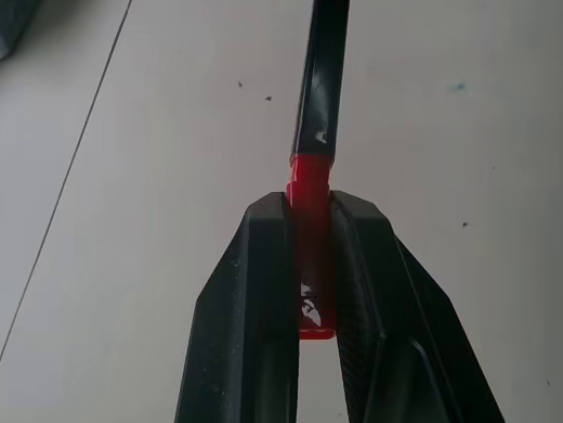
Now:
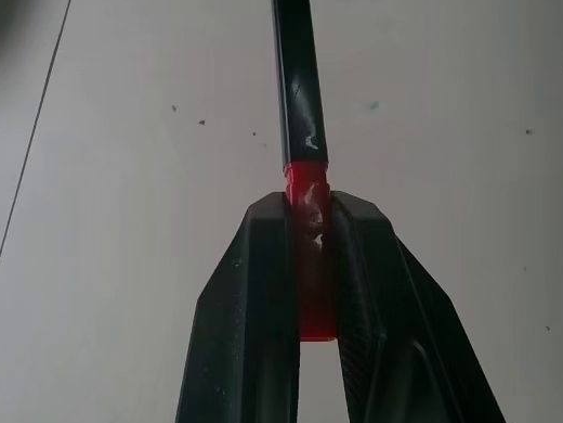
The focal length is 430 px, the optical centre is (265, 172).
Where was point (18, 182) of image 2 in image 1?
[76, 150]
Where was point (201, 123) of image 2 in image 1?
[267, 99]
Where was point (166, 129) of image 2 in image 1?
[229, 104]
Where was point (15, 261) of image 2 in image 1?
[67, 226]
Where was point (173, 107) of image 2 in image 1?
[238, 83]
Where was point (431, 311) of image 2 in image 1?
on the gripper
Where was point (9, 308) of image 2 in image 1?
[58, 271]
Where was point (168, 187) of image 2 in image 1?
[229, 160]
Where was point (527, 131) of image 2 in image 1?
out of view
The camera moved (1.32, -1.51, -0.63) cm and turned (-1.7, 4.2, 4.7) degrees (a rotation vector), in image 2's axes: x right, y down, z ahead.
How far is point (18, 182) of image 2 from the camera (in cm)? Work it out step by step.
Match in image 1: (76, 150)
Lens distortion: small
Without the rotation = (76, 150) rotated by (1.7, -4.2, -4.7) degrees = (35, 154)
Disparity in y = 154 - 182 = -28 px
Pixels from centre = 154 - 172 = -18 px
Depth = (focal length * move down - pixels from centre * move ahead) / disparity = (430 * (-1.51) - (-18) * (-0.63)) / (-28) = (-649.3 - 11.34) / (-28) = -660.64 / (-28) = 23.6 cm
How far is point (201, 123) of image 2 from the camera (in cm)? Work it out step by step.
Match in image 1: (267, 99)
Lens distortion: small
Without the rotation = (267, 99) rotated by (1.7, -4.2, -4.7) degrees = (229, 87)
Disparity in y = 87 - 123 = -36 px
Pixels from centre = 87 - 172 = -85 px
Depth = (focal length * move down - pixels from centre * move ahead) / disparity = (430 * (-1.51) - (-85) * (-0.63)) / (-36) = (-649.3 - 53.55) / (-36) = -702.85 / (-36) = 19.5 cm
